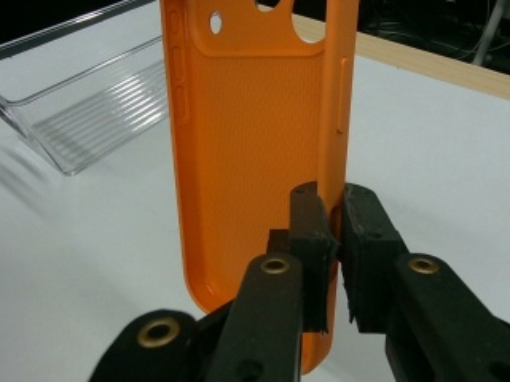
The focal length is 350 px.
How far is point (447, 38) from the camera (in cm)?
172.9
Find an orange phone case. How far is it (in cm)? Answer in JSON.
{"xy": [260, 83], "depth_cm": 10.0}
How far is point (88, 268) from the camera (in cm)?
23.1
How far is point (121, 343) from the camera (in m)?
0.054
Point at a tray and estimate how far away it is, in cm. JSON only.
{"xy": [69, 81], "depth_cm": 25.2}
